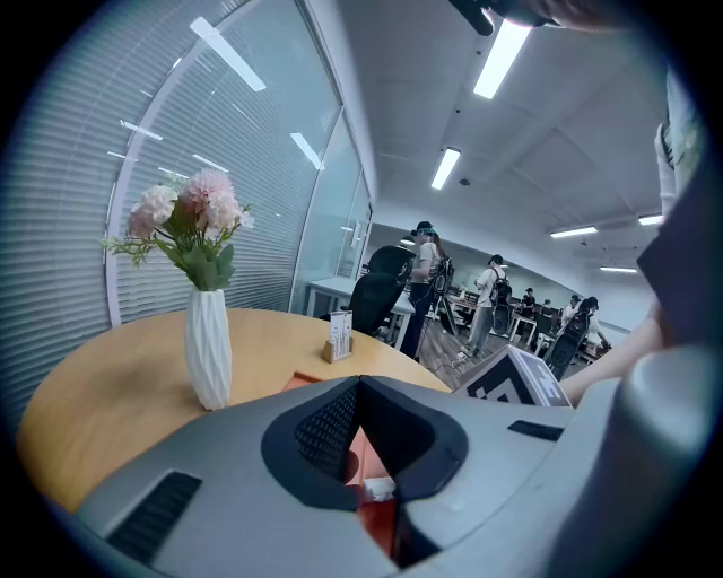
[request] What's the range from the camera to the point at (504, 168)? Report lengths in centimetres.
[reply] I'd say 260.3 centimetres.
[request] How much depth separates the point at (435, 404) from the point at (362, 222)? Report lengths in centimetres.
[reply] That's about 328.1 centimetres.
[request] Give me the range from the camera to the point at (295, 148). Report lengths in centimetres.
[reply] 86.5 centimetres or so.
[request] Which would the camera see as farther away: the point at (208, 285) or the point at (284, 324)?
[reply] The point at (284, 324) is farther.
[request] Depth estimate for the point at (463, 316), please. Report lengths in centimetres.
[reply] Roughly 397.5 centimetres.
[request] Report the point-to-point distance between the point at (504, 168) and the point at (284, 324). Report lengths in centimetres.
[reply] Somewhere around 480.2 centimetres.
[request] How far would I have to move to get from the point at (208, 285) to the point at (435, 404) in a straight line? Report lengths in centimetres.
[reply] Around 27.4 centimetres, point to point.
